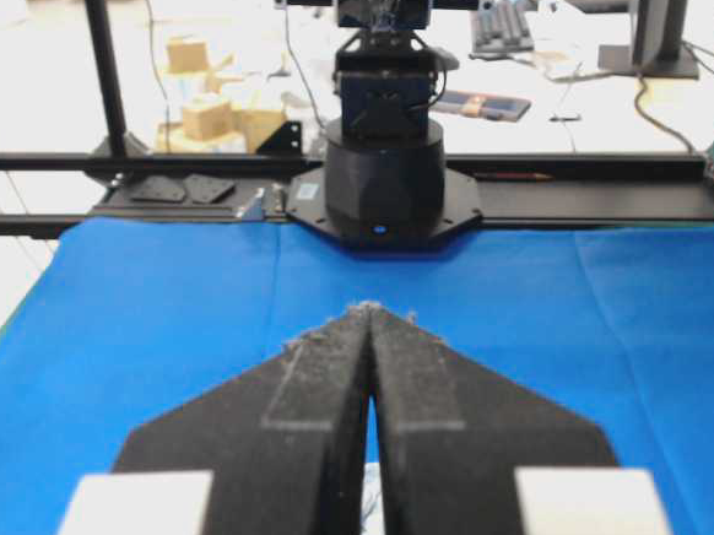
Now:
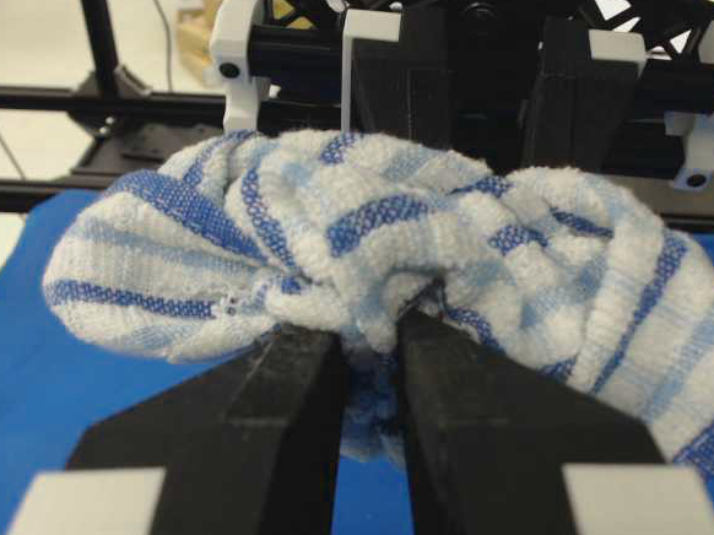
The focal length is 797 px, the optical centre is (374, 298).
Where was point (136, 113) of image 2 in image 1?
[141, 169]
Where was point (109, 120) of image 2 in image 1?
[119, 176]
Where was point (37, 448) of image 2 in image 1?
[85, 377]
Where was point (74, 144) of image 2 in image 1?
[88, 196]
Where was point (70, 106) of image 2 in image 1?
[86, 165]
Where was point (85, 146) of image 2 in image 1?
[101, 193]
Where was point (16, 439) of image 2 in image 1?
[68, 373]
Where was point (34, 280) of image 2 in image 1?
[72, 275]
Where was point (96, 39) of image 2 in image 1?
[109, 109]
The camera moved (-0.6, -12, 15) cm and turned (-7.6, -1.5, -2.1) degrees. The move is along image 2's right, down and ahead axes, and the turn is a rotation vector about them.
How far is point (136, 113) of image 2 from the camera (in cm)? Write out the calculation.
Same point in image 1: (141, 169)
Lens distortion: small
Without the rotation = (141, 169) rotated by (7.6, 1.5, 2.1) degrees = (163, 50)
Disparity in y = 50 - 113 = -63 px
Pixels from centre = 50 - 298 = -248 px
Depth = (focal length * move down - pixels from centre * move ahead) / disparity = (797 * (-12) - (-248) * 15) / (-63) = (-9564 - (-3720)) / (-63) = -5844 / (-63) = 92.8 cm
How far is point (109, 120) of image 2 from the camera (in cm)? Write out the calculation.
Same point in image 1: (119, 176)
Lens distortion: small
Without the rotation = (119, 176) rotated by (7.6, 1.5, 2.1) degrees = (141, 57)
Disparity in y = 57 - 120 = -63 px
Pixels from centre = 57 - 298 = -241 px
Depth = (focal length * move down - pixels from centre * move ahead) / disparity = (797 * (-12) - (-241) * 15) / (-63) = (-9564 - (-3615)) / (-63) = -5949 / (-63) = 94.4 cm
